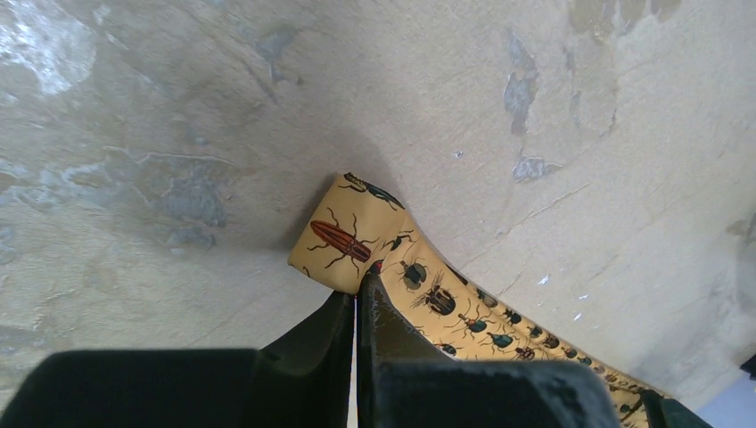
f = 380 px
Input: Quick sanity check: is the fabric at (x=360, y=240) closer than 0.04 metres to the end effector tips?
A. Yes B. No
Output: A.
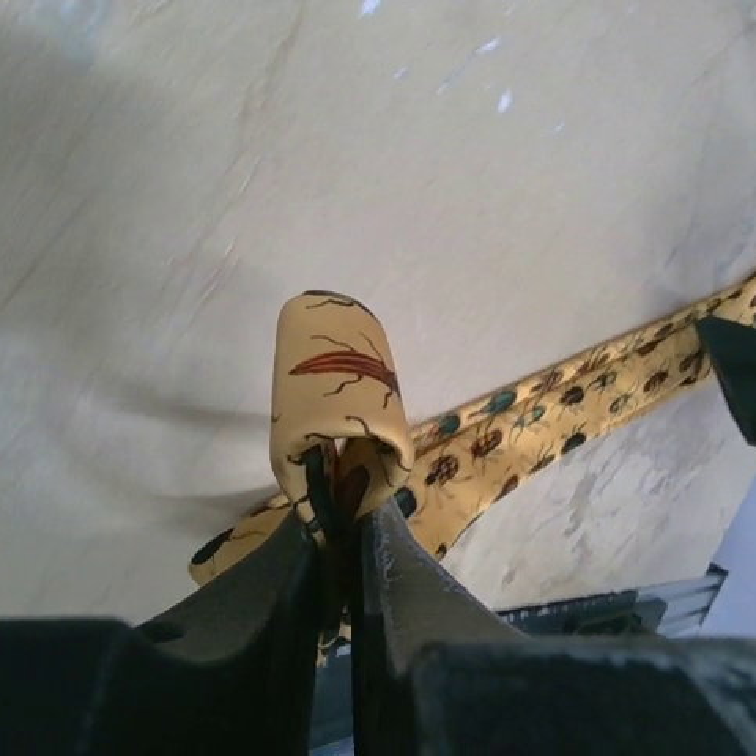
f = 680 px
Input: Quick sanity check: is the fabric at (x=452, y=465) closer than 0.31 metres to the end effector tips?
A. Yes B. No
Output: A.
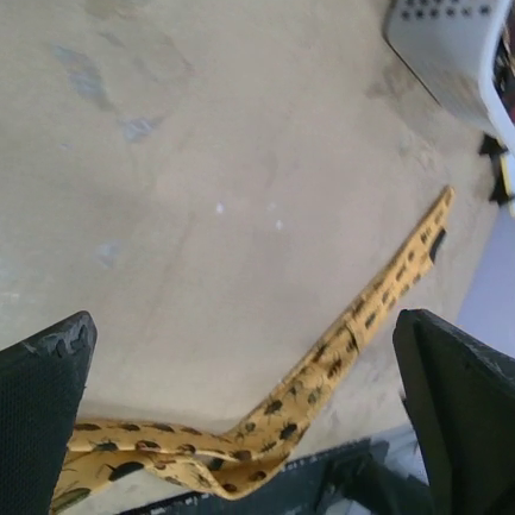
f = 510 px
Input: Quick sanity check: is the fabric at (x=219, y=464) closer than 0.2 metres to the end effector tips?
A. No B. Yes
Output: A.
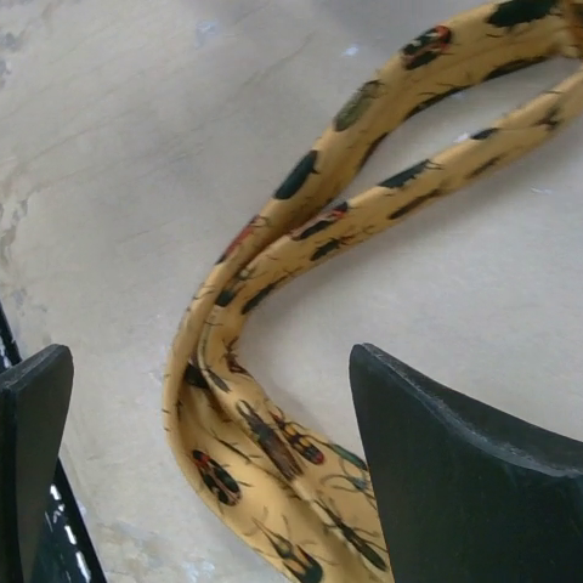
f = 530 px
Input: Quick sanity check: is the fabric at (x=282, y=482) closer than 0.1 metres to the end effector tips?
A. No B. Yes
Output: B.
